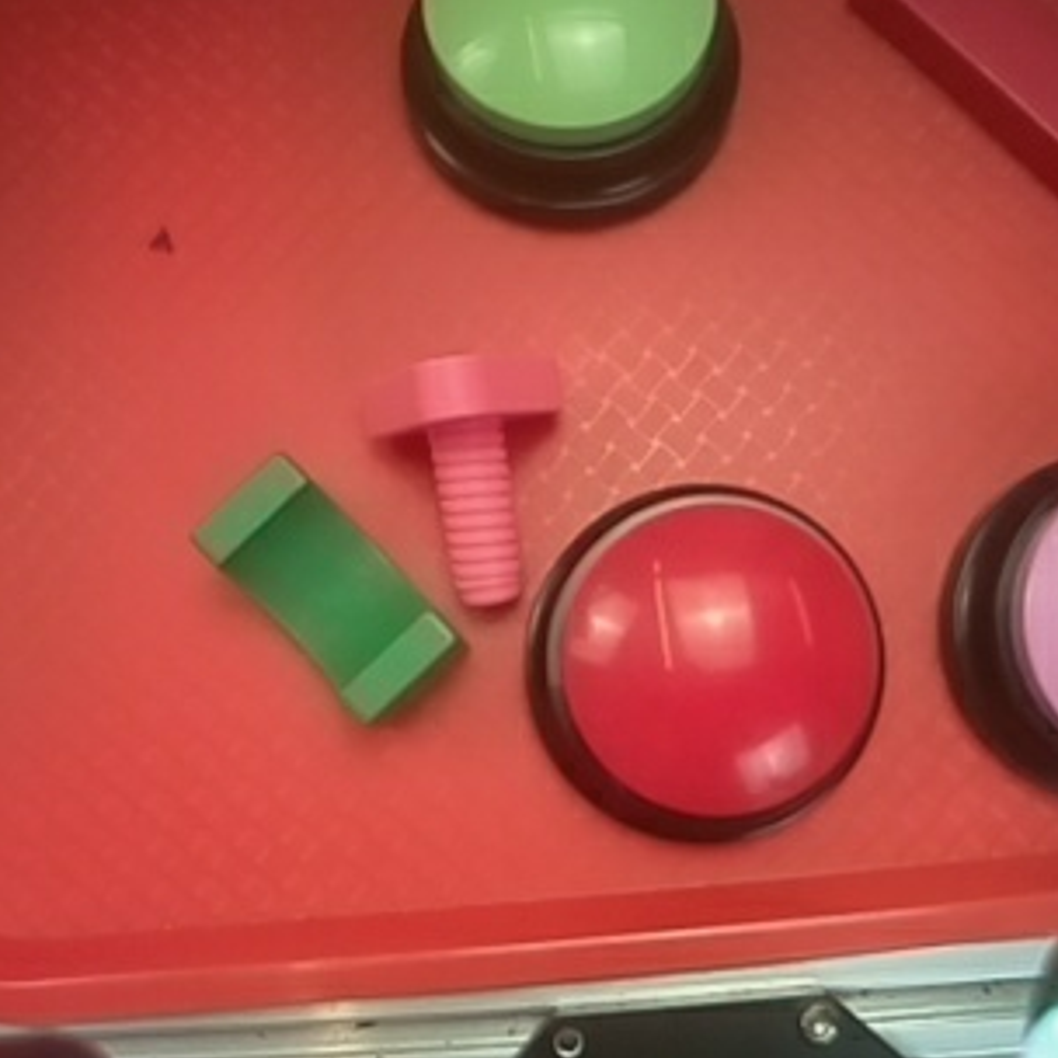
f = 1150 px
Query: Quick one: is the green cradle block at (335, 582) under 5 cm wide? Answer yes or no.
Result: yes
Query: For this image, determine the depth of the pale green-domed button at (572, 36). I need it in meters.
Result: Looks like 0.272 m.
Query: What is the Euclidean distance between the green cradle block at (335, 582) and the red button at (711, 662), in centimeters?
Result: I get 9.7 cm.
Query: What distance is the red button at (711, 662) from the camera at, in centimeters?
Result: It's about 26.0 cm away.
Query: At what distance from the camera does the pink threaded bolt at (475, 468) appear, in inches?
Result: It's about 11.0 in away.
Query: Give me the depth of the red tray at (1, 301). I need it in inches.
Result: Looks like 12.0 in.
